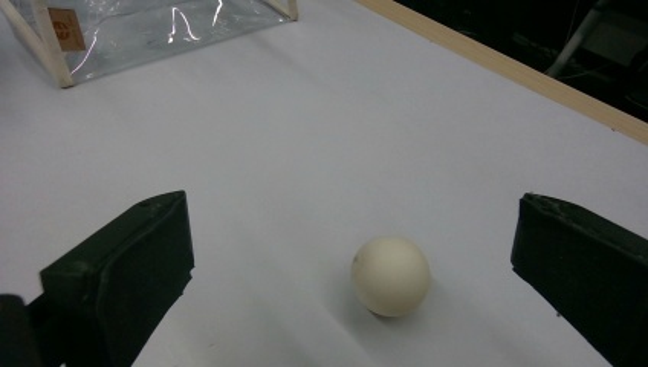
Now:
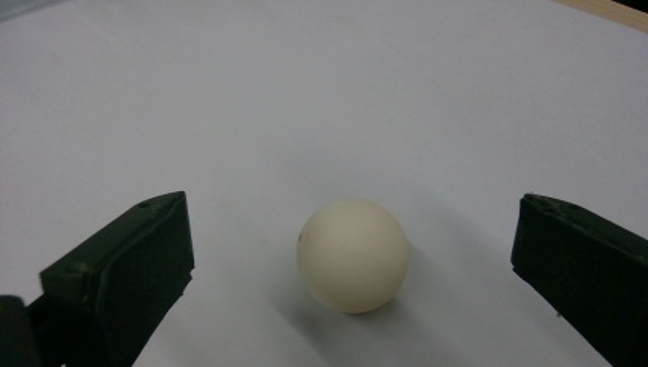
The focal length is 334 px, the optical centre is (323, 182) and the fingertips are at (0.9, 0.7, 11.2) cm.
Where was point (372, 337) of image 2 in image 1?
[399, 338]
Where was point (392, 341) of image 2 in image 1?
[415, 341]
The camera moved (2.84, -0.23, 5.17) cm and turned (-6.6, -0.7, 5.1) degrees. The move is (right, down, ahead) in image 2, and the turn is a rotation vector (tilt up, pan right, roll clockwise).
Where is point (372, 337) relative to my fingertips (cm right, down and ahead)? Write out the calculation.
Match in image 1: (399, 338)
Lens distortion: small
Without the rotation = (399, 338) rotated by (6.6, 0.7, -5.1) degrees = (411, 287)
Shift in y = 287 - 337 = -50 px
Pixels from centre = 287 - 182 = 105 px
Depth = (focal length × move down - pixels from centre × move ahead) / shift = (334 × (-0.23) - 105 × 5.17) / (-50) = (-76.82 - 542.85) / (-50) = -619.67 / (-50) = 12.4 cm
Right of the camera = (x - centre x) × depth / focal length = (372 - 323) × 12.4 / 334 = 1.8 cm
Down from the camera = (y - centre y) × depth / focal length = (337 - 182) × 12.4 / 334 = 5.8 cm
Offset = (right, down, depth) - fingertips = (1.8, 5.8, 12.4) - (0.9, 0.7, 11.2) = (0.9, 5.1, 1.2) cm
Between the fingers? no
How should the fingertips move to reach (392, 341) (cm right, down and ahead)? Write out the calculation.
Match in image 1: (415, 341)
Lens distortion: small
Without the rotation = (415, 341) rotated by (6.6, 0.7, -5.1) degrees = (427, 288)
Shift in y = 288 - 341 = -53 px
Pixels from centre = 288 - 182 = 106 px
Depth = (focal length × move down - pixels from centre × move ahead) / shift = (334 × (-0.23) - 106 × 5.17) / (-53) = (-76.82 - 548.02) / (-53) = -624.84 / (-53) = 11.8 cm
Right of the camera = (x - centre x) × depth / focal length = (392 - 323) × 11.8 / 334 = 2.4 cm
Down from the camera = (y - centre y) × depth / focal length = (341 - 182) × 11.8 / 334 = 5.6 cm
Offset = (right, down, depth) - fingertips = (2.4, 5.6, 11.8) - (0.9, 0.7, 11.2) = (1.5, 4.9, 0.6) cm
Between the fingers? no
